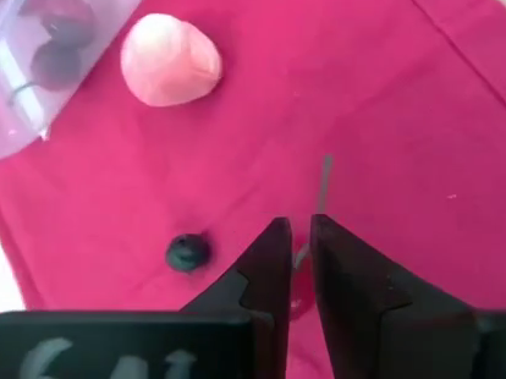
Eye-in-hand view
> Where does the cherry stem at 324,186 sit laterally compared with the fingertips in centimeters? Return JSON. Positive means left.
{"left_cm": -1.0}
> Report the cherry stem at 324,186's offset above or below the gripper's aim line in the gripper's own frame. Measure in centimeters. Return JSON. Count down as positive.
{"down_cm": -0.6}
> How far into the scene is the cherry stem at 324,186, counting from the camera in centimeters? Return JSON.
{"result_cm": 12.4}
